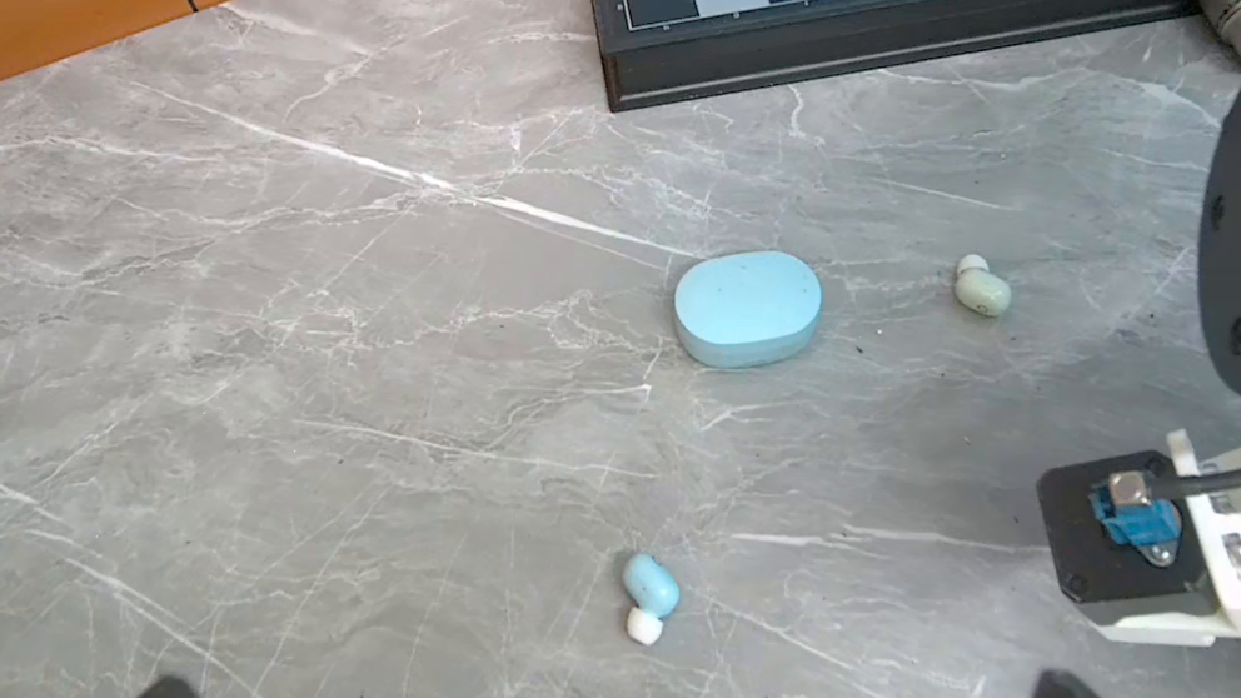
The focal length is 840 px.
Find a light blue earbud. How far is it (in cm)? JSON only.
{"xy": [648, 592], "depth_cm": 28.9}
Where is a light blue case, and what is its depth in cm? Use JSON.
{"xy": [746, 305], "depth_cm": 33.8}
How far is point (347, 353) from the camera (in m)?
0.374
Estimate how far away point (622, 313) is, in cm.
37.2
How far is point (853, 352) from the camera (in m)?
0.349
